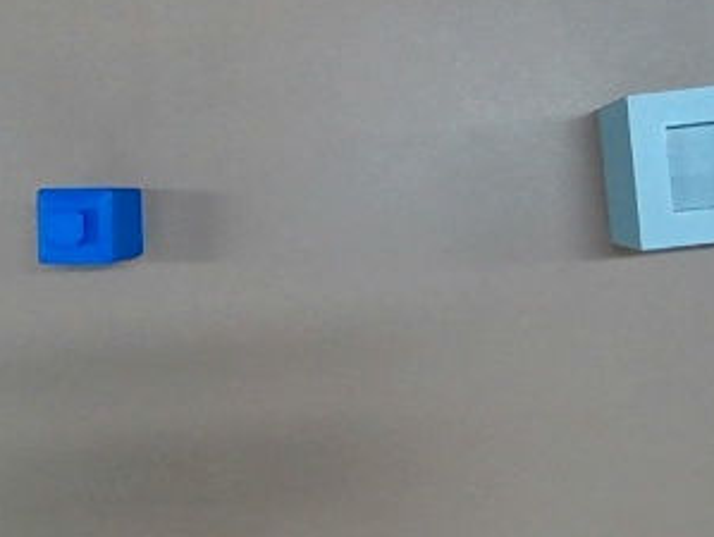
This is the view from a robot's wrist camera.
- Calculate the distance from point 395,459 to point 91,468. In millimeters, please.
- Approximately 208 mm.
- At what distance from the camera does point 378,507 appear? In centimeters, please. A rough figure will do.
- Approximately 63 cm.
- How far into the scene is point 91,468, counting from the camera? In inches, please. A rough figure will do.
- Approximately 25 in.
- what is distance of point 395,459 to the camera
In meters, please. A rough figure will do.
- Approximately 0.63 m.
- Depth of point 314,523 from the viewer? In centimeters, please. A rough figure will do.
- Approximately 63 cm.
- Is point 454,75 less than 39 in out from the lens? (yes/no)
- Yes.
